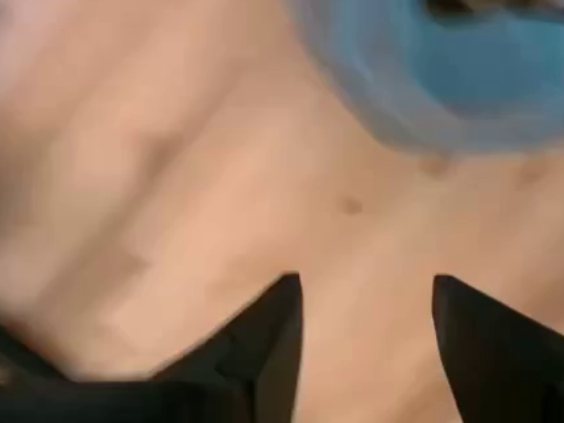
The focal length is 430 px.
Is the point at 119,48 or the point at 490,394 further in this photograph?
the point at 119,48

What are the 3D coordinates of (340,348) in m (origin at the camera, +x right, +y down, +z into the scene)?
(0.050, 0.116, 0.356)

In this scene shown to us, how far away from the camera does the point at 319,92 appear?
1.085 ft

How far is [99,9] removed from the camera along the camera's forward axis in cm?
34.1

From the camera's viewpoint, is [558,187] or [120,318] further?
[120,318]

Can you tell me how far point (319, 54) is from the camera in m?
0.327

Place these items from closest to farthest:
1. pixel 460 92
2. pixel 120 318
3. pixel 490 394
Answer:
1. pixel 490 394
2. pixel 460 92
3. pixel 120 318

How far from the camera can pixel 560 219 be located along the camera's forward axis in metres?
0.322

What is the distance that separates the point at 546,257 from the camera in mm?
327

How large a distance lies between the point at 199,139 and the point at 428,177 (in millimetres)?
183

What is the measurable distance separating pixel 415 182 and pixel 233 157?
0.145 metres

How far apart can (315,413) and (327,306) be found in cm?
9.8

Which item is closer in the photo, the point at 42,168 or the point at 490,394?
the point at 490,394

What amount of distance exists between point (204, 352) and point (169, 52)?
31.7 centimetres

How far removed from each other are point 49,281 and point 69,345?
0.058m

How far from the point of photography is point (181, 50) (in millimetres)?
338

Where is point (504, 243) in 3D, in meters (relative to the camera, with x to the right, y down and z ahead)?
(0.182, 0.026, 0.329)

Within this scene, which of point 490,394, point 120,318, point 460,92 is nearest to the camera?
point 490,394

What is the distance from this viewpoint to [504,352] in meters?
0.065

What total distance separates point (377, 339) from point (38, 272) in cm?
28.6

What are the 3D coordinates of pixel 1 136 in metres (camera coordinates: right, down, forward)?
(-0.217, -0.059, 0.362)

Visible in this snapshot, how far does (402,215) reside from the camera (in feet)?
1.101

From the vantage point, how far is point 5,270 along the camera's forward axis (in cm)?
37.8
